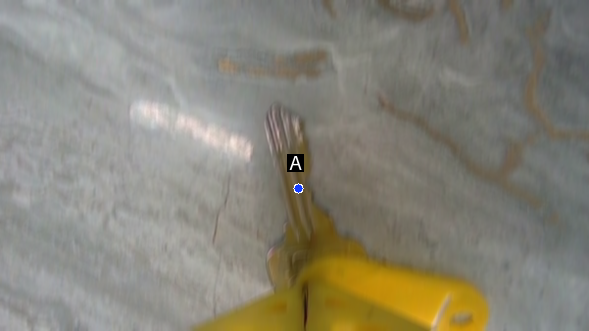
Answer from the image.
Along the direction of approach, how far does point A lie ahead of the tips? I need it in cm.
Approximately 0.8 cm.
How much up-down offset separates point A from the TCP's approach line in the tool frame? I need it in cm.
Offset is 2.8 cm up.
